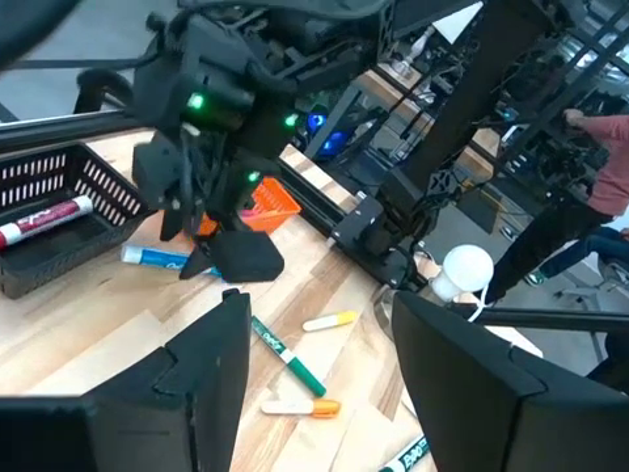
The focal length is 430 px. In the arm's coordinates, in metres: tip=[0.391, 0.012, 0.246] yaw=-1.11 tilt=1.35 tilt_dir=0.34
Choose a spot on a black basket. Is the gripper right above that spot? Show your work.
Black basket: at (21, 215)
Spot straight below the gripper: below the picture
Gap right in the picture ~ -0.168 m
Gap up in the picture ~ 0.257 m
Picture right, in the arm's axes = (cos(yaw), sin(yaw)) = (cos(-1.11), sin(-1.11)) = (0.445, -0.896)
Picture up, in the arm's axes = (-sin(yaw), cos(yaw)) = (0.896, 0.445)
Move = gap right * picture right + gap up * picture up = -0.168 * (0.445, -0.896) + 0.257 * (0.896, 0.445) = (0.156, 0.265) m
Goal = tip + move = (0.391, 0.012) + (0.156, 0.265) = (0.547, 0.277) m
Distance to move = sqrt(0.156**2 + 0.265**2) = 0.308 m
Lined up (within 0.02 m)? 0.308 >= 0.02, so no
